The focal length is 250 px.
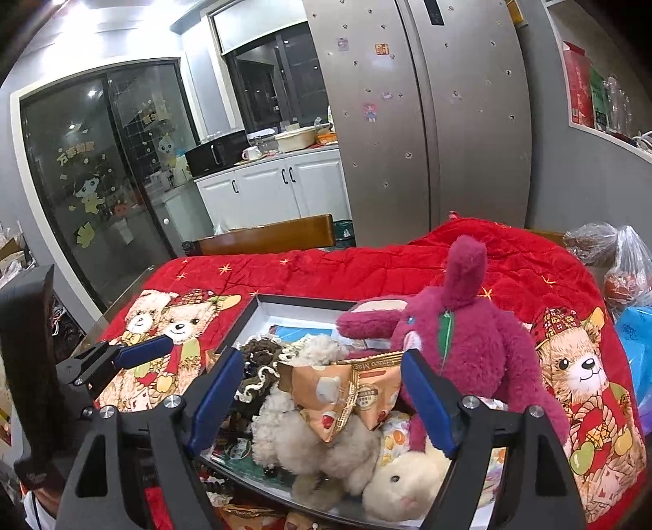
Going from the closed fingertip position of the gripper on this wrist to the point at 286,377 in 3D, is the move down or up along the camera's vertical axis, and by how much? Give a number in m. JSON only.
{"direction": "down", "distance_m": 0.023}

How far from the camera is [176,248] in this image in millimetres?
1868

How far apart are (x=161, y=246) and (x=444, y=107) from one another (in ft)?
6.898

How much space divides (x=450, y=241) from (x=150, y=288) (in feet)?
2.043

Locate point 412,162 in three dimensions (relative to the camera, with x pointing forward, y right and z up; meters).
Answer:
(0.945, 0.396, 0.512)

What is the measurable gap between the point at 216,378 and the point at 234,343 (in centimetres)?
20.9

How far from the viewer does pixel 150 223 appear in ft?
5.255

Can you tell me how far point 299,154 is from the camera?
58.09 inches

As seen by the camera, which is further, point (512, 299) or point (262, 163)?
point (262, 163)

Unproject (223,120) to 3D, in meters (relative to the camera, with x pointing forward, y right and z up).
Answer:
(1.757, -0.857, 1.424)

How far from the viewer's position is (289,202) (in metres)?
1.715

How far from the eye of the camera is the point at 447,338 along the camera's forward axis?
0.471ft

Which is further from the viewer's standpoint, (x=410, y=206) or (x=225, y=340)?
(x=410, y=206)

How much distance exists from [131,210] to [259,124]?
1.288 meters

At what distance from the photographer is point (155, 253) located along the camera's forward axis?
169.8cm

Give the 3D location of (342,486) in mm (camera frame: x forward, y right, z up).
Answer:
(135, 15, -148)

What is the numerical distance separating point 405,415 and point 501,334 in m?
0.090

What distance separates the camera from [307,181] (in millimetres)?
1575

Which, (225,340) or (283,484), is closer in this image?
(283,484)

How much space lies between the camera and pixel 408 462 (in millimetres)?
117

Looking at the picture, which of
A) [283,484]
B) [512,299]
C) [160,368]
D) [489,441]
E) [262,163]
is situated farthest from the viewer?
[262,163]

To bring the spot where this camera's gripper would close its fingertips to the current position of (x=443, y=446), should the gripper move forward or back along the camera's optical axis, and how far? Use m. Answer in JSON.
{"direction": "back", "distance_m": 0.067}

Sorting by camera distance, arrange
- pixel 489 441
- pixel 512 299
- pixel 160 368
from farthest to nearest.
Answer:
pixel 160 368
pixel 512 299
pixel 489 441

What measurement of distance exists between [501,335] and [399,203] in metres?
1.070

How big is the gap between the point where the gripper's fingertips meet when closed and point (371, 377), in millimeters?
58

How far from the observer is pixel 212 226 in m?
2.223

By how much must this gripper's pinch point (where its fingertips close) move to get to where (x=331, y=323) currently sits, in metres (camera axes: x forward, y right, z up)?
(0.163, 0.011, -0.013)
